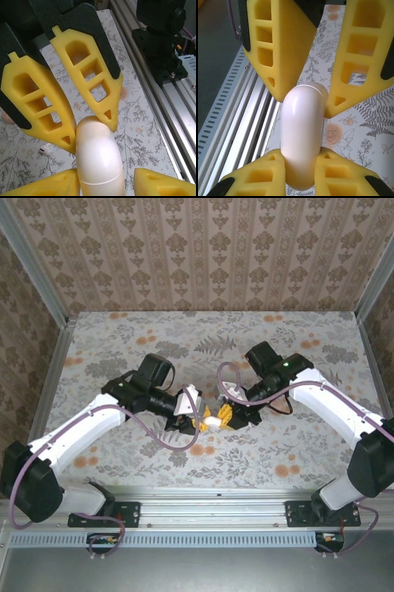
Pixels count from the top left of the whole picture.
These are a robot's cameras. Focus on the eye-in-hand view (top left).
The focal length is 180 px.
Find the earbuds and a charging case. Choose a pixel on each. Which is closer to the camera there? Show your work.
Earbuds: at (44, 149), depth: about 31.3 cm
Charging case: at (97, 170), depth: about 7.6 cm
Compare the depths: 7.6 < 31.3
Closer: charging case
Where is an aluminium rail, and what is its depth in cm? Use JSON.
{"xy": [176, 115], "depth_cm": 35.1}
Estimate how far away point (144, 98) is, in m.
0.37
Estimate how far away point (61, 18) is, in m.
0.08
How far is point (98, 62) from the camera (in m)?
0.09
